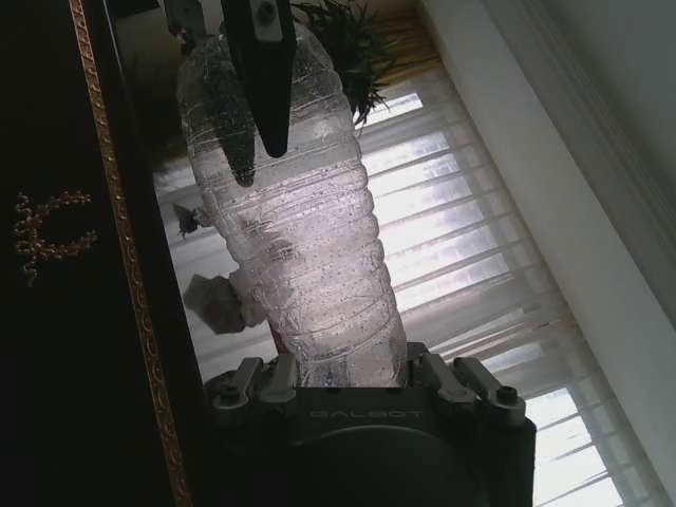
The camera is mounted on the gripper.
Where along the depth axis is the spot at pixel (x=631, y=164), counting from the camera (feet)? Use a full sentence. The distance from the camera to the spot at pixel (x=631, y=164) comes out to 5.8 feet.
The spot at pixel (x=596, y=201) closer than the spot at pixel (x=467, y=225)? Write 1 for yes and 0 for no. 1
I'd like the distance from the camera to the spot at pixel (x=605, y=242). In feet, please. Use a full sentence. From the viewpoint of this photo, the spot at pixel (x=605, y=242) is 6.1 feet away.
